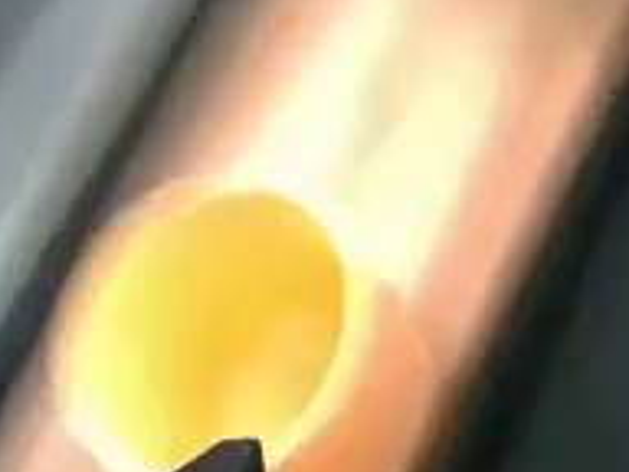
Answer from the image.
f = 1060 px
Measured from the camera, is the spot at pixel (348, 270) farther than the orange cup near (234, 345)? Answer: no
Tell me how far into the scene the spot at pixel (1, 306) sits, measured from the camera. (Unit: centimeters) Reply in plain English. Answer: The z-distance from the camera to the spot at pixel (1, 306) is 39.7 cm.
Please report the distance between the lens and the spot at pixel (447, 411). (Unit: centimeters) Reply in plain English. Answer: The spot at pixel (447, 411) is at a depth of 31.5 cm.
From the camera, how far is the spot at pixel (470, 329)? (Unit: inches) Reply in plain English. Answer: Along the camera's viewing axis, the spot at pixel (470, 329) is 13.1 in out.
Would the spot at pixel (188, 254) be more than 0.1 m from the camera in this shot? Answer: yes
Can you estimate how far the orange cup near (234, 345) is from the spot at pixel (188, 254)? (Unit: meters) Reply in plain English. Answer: In the real scene, the spot at pixel (188, 254) and the orange cup near (234, 345) are separated by 0.052 m, point to point.
